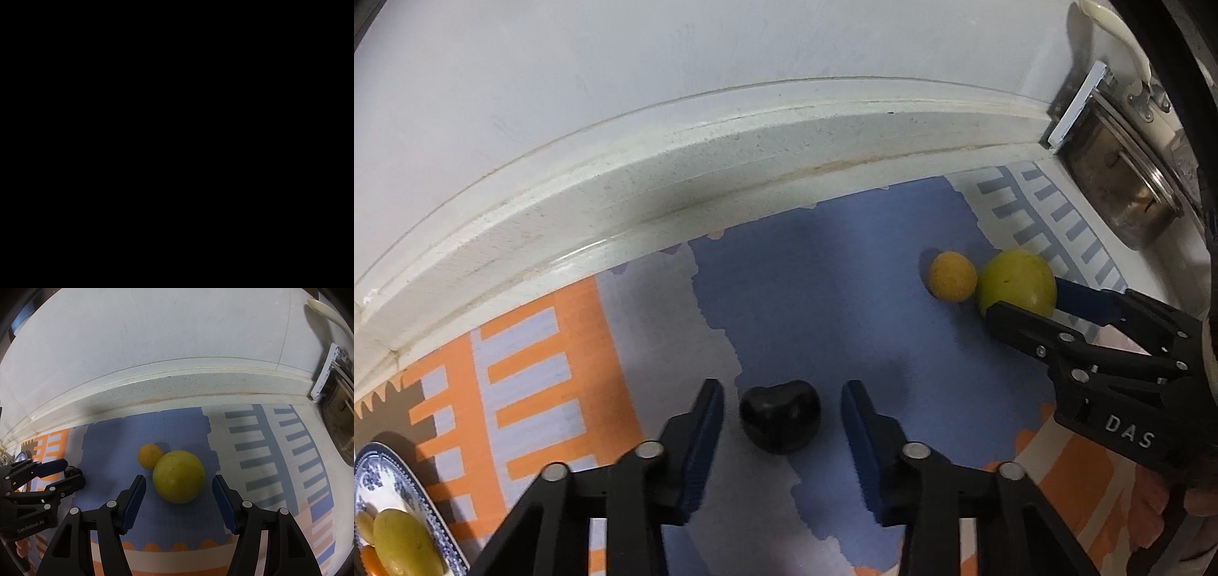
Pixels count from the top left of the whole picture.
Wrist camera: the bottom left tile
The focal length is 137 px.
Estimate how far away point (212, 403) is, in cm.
19.9
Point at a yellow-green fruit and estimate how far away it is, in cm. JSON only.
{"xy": [178, 476], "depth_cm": 10.3}
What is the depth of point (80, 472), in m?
0.142
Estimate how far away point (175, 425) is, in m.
0.182
